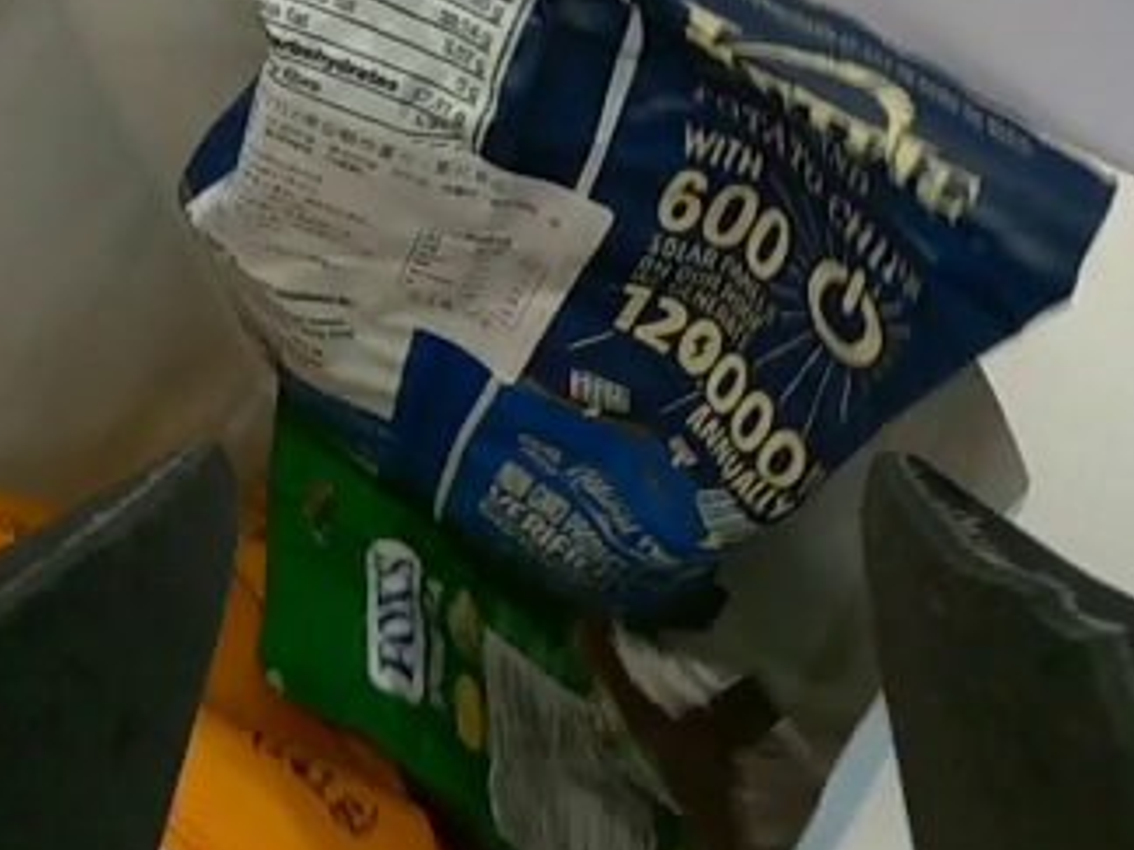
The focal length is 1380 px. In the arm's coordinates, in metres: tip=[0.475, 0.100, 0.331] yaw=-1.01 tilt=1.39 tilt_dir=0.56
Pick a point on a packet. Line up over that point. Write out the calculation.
Packet: pixel (404, 641)
Spot straight below the gripper: (563, 781)
Error right in the image ≈ -0.033 m
Error up in the image ≈ 0.021 m
Image right, in the arm's axes = (cos(yaw), sin(yaw)) = (cos(-1.01), sin(-1.01)) = (0.532, -0.847)
Image up, in the arm's axes = (-sin(yaw), cos(yaw)) = (0.847, 0.532)
Move = error right × image right + error up × image up = -0.033 × (0.532, -0.847) + 0.021 × (0.847, 0.532) = (0.000, 0.039) m
Target = tip + move = (0.475, 0.100) + (0.000, 0.039) = (0.475, 0.139) m
Distance to move = √(0.000² + 0.039²) = 0.039 m
Lined up to begin with (within 0.02 m)? 0.039 ≥ 0.02, so no
